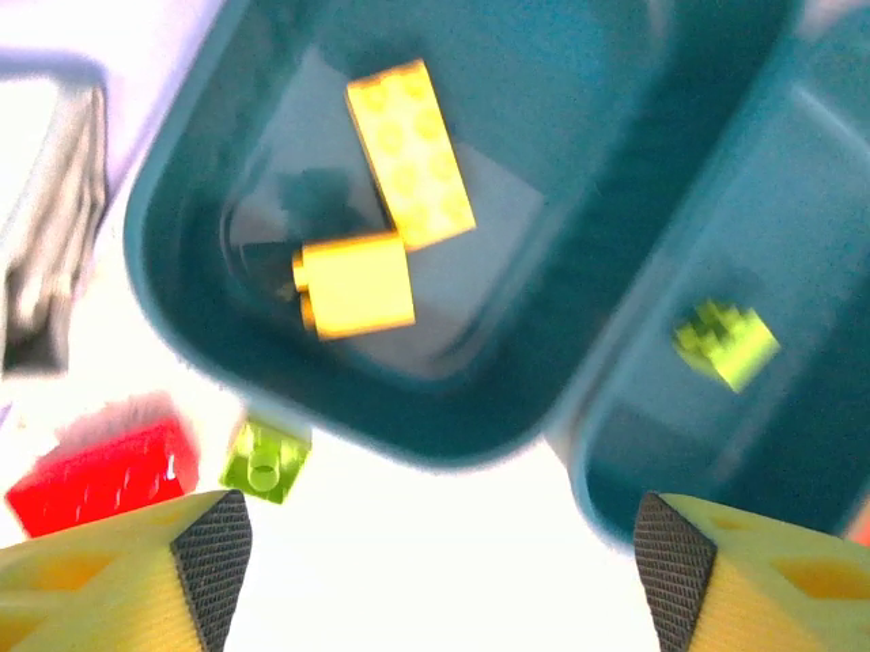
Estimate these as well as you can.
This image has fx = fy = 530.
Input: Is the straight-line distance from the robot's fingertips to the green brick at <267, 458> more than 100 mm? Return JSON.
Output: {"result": true}
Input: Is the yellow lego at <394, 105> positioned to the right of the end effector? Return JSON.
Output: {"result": false}
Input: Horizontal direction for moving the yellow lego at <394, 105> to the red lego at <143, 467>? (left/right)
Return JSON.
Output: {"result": "left"}
